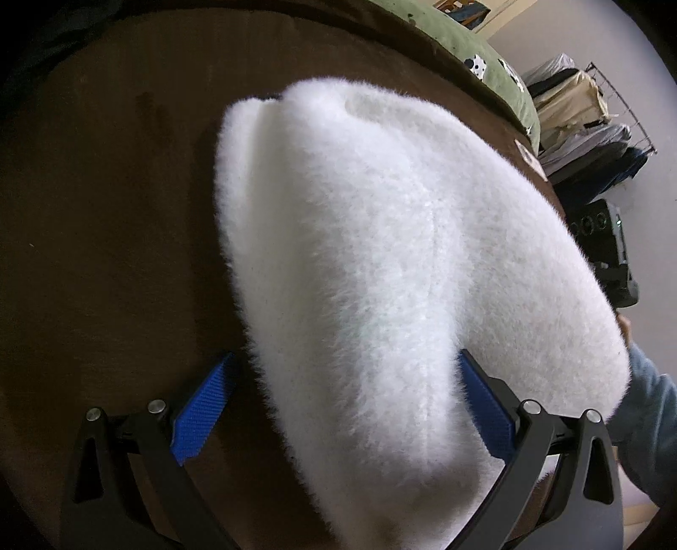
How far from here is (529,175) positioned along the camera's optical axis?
0.451 meters

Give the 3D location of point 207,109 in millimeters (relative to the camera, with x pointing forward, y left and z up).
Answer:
(133, 91, 117)

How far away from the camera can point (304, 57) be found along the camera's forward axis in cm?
20.1

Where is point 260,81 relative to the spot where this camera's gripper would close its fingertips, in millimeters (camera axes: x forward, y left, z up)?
(32, 66, 200)

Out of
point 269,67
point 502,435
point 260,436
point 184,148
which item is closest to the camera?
point 502,435

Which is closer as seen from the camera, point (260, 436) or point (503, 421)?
point (503, 421)

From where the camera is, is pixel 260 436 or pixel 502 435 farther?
pixel 260 436

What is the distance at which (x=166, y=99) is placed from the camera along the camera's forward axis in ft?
0.392

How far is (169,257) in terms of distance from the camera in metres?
0.103

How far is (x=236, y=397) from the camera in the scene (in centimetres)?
9.9

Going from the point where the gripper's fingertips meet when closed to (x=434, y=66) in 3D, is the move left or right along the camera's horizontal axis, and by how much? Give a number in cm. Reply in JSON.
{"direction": "right", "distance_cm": 18.7}

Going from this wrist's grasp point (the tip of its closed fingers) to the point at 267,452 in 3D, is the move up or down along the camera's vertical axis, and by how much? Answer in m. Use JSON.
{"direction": "down", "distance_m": 0.043}

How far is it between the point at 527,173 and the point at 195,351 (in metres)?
0.665

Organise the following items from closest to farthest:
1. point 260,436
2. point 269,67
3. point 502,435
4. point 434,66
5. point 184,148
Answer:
point 502,435, point 260,436, point 184,148, point 269,67, point 434,66

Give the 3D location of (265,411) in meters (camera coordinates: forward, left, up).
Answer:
(0.102, 0.033, -0.059)

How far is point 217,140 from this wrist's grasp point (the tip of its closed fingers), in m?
0.142

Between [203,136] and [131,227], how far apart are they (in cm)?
7.2

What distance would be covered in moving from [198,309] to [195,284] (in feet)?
0.038

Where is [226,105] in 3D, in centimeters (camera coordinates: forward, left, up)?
(14.1, 8.0, 12.2)

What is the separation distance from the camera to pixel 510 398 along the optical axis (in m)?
0.070

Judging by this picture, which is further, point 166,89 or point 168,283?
point 166,89

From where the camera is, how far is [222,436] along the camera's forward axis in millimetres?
90

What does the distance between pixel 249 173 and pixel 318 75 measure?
0.179 m

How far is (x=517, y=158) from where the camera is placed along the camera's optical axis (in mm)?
445

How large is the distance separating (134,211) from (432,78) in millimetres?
510

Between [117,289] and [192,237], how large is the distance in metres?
0.046

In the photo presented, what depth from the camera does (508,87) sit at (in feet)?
1.387
